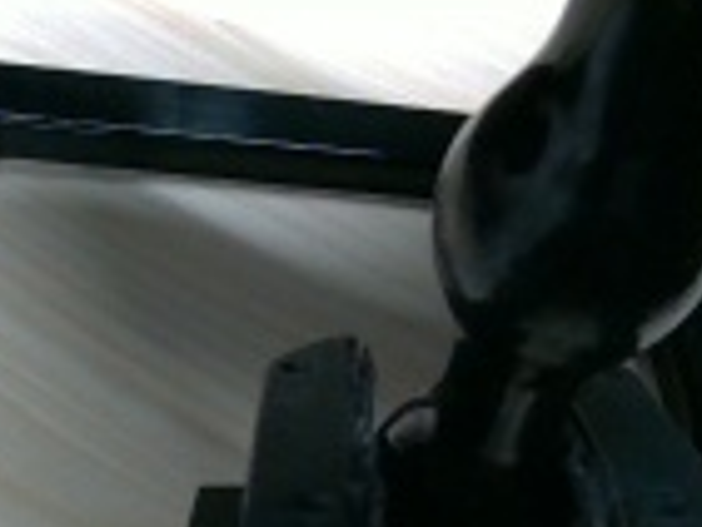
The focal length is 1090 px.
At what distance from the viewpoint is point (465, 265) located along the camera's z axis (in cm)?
7.7

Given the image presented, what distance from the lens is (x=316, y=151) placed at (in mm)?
315

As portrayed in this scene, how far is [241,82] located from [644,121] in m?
0.292

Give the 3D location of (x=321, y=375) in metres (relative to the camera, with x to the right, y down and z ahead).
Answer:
(-0.003, 0.011, 0.107)

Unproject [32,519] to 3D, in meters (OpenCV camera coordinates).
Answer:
(-0.067, 0.054, 0.224)

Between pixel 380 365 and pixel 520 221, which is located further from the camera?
pixel 380 365

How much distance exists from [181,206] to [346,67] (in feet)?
0.302

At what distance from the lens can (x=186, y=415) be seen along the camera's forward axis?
0.250 metres

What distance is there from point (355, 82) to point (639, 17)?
300 mm

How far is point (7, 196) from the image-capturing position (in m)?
0.295

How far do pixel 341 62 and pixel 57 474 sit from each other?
0.608ft

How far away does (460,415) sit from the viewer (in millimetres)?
90

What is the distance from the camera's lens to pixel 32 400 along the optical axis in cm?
24.7

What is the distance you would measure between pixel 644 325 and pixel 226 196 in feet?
0.790

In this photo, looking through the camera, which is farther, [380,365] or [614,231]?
[380,365]

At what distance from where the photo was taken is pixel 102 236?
0.289 m

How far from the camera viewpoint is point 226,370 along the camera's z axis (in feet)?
0.860

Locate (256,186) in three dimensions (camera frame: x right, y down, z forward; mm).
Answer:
(-27, -21, 312)

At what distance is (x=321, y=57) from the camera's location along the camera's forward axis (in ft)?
1.204

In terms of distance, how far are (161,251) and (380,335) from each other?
0.205ft
